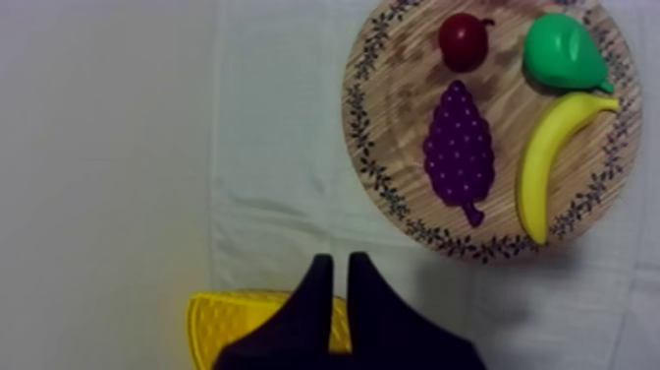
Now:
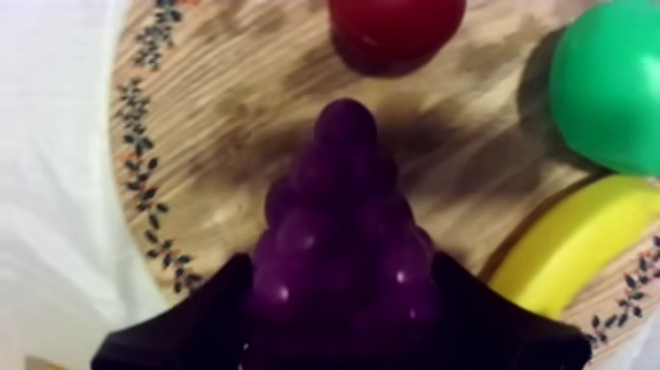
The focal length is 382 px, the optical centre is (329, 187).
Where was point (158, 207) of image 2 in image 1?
[369, 144]
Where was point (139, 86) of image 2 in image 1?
[359, 87]
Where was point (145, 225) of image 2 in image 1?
[361, 155]
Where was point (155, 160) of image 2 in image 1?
[368, 121]
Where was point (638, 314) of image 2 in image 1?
[620, 171]
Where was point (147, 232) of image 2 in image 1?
[362, 158]
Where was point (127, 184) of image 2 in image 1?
[351, 135]
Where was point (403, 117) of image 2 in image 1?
[476, 87]
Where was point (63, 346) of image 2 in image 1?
[276, 266]
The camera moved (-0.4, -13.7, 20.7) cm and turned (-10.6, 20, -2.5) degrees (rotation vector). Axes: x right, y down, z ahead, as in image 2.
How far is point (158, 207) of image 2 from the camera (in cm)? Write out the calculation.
Same point in image 1: (369, 144)
Lens distortion: too large to triangulate
Estimated depth ~ 19.0 cm
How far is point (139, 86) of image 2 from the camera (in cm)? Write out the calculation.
Same point in image 1: (359, 87)
Lens distortion: too large to triangulate
Estimated depth ~ 17.3 cm
